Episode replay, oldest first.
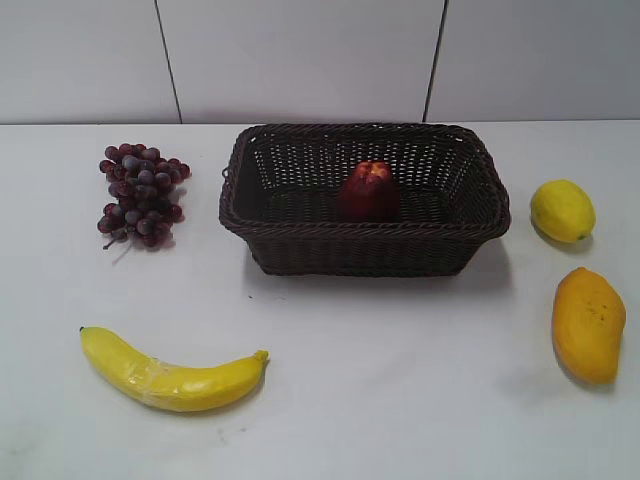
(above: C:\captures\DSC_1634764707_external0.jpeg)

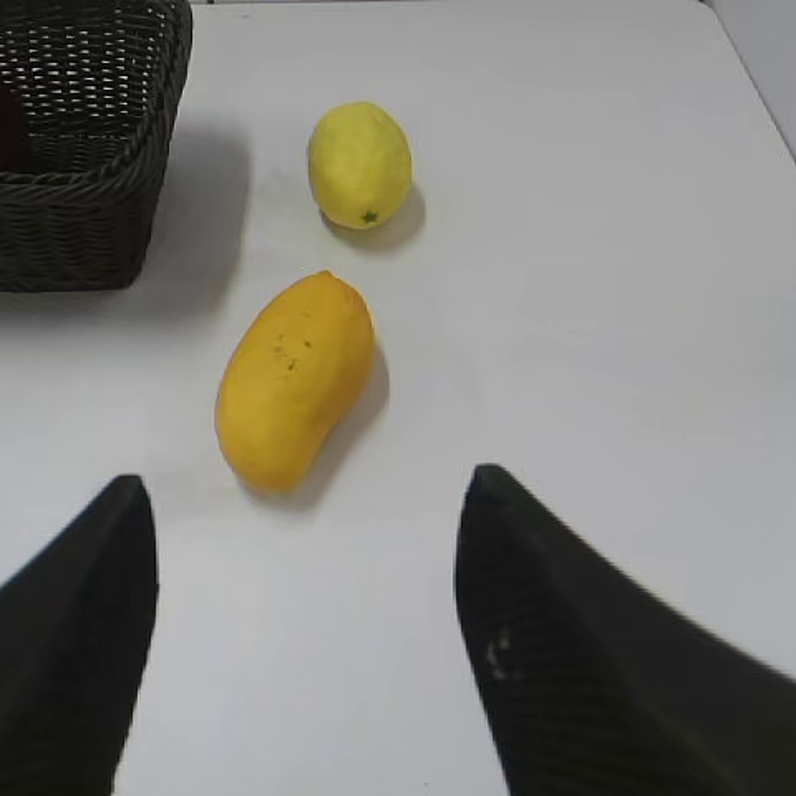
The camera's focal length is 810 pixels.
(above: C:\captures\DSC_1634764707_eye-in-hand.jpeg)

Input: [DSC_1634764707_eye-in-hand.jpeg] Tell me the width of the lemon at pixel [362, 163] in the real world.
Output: about 5.8cm
